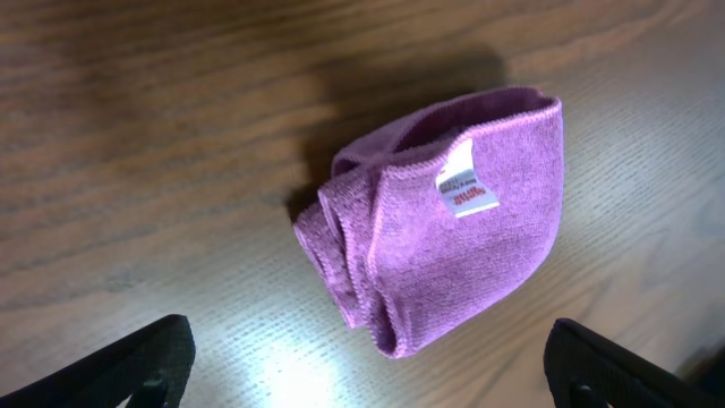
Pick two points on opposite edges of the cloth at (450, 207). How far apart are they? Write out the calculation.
Physical size ≈ 11.1 cm
Endpoints: (399, 119), (502, 297)
Size in the image = √((502 - 399)² + (297 - 119)²) = 206 px
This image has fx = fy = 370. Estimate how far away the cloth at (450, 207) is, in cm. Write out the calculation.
Depth = focal length × physical size / size in the image = 370 × 11.1 / 206 = 19.9 cm
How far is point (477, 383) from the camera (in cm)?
27.0
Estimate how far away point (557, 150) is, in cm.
18.6
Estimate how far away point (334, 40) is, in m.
0.189
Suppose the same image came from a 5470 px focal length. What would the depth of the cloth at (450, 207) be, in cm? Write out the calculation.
Depth = focal length × physical size / size in the image = 5470 × 11.1 / 206 = 294.7 cm
